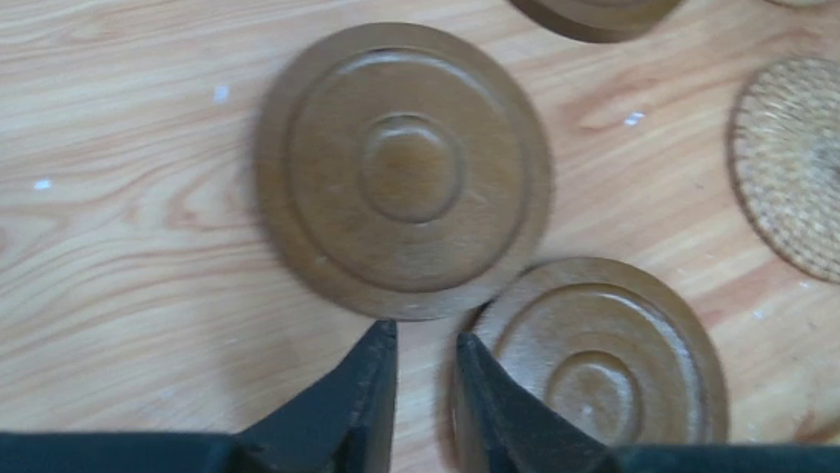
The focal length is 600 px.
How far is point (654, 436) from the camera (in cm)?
22.2
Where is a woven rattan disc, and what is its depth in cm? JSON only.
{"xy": [820, 154], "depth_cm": 27.6}
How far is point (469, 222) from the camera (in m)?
0.22
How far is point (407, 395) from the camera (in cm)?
21.0
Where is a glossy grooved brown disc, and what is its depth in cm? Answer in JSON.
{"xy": [594, 335], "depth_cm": 22.3}
